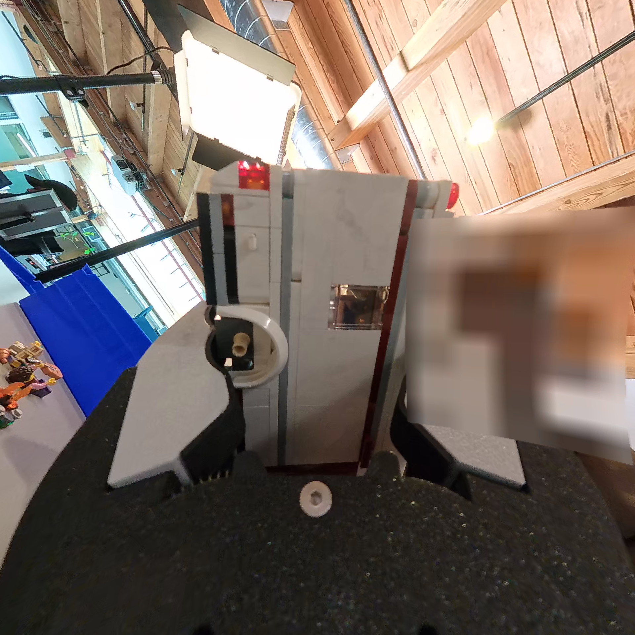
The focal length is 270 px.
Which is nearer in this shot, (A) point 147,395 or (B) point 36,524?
(B) point 36,524

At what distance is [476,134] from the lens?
1941mm

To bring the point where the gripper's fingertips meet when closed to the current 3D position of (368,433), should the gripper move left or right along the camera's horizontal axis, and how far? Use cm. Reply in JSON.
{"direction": "right", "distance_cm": 2.1}

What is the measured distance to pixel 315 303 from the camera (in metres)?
0.086

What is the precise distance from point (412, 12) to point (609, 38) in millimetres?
1178

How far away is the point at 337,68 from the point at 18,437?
3204 millimetres

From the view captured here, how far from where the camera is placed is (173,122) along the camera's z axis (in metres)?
4.664

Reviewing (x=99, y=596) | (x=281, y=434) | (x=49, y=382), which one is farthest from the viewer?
(x=49, y=382)

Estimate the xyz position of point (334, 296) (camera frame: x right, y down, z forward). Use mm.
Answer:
(6, -7, 86)

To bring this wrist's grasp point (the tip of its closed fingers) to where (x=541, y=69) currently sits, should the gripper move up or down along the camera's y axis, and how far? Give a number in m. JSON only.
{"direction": "up", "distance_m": 1.474}

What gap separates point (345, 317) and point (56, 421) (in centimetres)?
30.0

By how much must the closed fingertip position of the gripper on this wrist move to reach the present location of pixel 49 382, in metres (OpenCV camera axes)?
(-0.235, 0.067, 0.090)

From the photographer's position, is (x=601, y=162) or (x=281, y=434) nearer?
(x=281, y=434)

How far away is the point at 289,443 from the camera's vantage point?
10.7cm

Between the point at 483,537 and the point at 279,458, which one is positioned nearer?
the point at 483,537

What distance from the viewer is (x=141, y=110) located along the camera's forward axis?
4.839 metres

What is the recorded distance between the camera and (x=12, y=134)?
4483mm

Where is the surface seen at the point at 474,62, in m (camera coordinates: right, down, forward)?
(1.042, -1.698, 1.773)

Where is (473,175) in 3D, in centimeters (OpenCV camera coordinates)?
(123.5, -112.7, 211.0)

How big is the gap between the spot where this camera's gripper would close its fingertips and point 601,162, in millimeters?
2462

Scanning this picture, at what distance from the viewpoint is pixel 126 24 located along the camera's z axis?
3.994 m

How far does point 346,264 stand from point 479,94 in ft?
8.451

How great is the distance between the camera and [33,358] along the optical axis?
228mm

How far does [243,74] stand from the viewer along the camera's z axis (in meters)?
0.607

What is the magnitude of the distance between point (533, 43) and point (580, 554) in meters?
2.552

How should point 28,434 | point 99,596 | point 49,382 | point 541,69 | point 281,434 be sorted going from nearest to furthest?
point 99,596 < point 281,434 < point 28,434 < point 49,382 < point 541,69

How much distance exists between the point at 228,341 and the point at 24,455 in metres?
0.184
